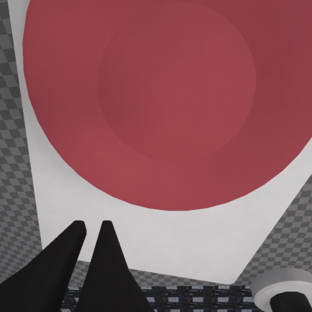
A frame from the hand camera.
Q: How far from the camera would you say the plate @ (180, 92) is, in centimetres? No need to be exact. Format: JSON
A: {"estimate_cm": 18}
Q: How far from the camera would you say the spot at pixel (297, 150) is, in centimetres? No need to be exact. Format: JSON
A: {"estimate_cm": 18}
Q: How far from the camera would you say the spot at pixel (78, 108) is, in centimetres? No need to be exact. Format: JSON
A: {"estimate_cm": 18}
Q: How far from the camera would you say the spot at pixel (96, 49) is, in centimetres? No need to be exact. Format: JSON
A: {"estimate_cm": 16}
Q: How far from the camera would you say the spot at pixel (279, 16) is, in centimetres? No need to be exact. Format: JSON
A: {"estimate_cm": 14}
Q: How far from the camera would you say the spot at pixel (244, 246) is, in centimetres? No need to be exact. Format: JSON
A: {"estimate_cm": 28}
